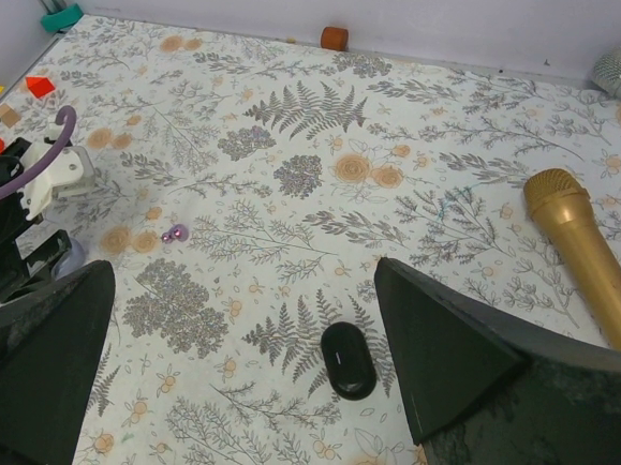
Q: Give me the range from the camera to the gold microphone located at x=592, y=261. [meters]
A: That's 0.377 m.
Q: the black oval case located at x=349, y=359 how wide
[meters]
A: Roughly 0.040 m.
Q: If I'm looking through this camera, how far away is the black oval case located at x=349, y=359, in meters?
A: Estimated at 0.393 m.
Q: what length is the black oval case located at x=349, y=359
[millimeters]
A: 66 mm.
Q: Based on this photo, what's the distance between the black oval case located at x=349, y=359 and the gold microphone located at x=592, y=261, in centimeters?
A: They're about 21.5 cm apart.
